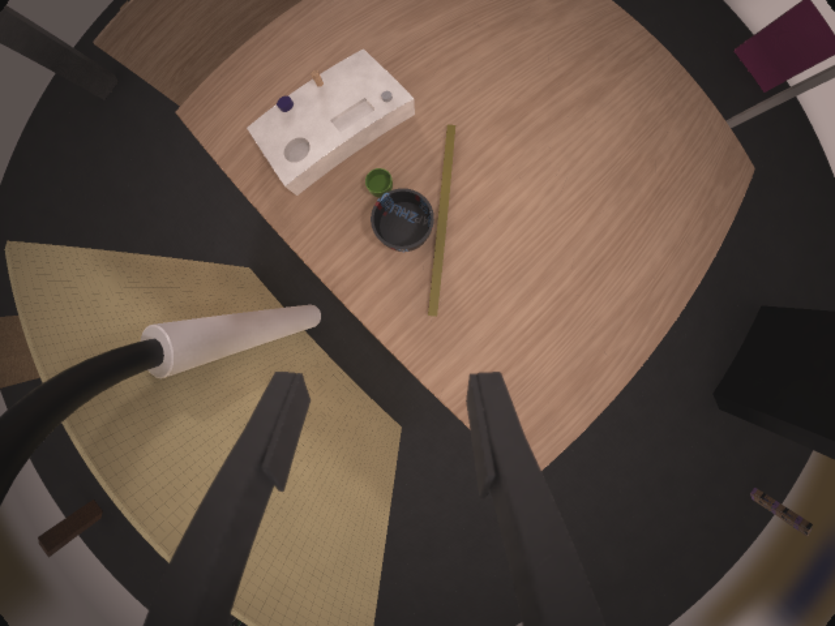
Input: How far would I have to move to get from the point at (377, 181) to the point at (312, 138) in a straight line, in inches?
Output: 4.1
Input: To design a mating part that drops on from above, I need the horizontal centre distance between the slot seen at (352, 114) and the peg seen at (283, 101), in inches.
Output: 3.9
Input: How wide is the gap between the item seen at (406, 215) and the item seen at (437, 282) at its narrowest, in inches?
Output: 0.3
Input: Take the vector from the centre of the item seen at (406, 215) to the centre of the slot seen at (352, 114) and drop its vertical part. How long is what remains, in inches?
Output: 6.3
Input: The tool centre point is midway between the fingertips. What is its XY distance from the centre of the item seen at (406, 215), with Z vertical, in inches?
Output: 4.8
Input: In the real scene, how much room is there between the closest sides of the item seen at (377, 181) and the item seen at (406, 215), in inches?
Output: 0.5
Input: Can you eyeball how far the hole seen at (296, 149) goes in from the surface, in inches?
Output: 0.7
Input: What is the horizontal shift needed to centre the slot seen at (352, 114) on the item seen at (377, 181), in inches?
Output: 3.8
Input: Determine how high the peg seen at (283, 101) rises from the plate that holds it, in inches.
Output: 0.5
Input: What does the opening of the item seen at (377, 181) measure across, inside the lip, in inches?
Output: 1.2
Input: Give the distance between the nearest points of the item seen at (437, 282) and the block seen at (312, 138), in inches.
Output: 1.9
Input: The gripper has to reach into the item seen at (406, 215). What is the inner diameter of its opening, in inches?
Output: 2.6
